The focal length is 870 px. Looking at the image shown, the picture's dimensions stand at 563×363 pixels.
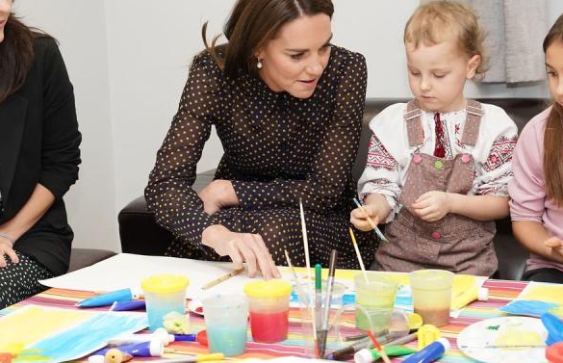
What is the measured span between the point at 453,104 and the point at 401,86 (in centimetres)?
108

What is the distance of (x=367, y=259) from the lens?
96.1 inches

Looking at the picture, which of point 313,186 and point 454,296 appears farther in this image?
point 313,186

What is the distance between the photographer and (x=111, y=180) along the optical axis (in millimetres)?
3930

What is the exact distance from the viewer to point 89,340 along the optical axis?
4.65 feet

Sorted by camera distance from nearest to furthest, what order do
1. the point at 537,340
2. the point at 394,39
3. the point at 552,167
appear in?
the point at 537,340 → the point at 552,167 → the point at 394,39

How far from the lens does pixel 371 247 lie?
2.44m

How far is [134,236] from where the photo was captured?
269cm

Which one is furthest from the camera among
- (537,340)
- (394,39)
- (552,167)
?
(394,39)

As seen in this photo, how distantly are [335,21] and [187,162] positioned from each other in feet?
4.69

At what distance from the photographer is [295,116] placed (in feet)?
7.75

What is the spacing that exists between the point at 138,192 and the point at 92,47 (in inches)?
26.9

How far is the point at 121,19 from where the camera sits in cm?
381

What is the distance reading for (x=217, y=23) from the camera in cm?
363

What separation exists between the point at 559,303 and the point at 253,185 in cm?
102

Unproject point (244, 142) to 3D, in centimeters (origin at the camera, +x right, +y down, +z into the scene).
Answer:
(-10, -11, 238)

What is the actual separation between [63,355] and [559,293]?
87 cm

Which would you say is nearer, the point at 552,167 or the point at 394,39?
the point at 552,167

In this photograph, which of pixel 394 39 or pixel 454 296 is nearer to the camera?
pixel 454 296

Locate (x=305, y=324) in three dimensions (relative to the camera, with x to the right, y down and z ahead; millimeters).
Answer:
(40, 237, 1449)

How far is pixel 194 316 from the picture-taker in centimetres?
155

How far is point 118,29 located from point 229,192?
177 cm

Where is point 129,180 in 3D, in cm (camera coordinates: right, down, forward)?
(-70, 0, 395)
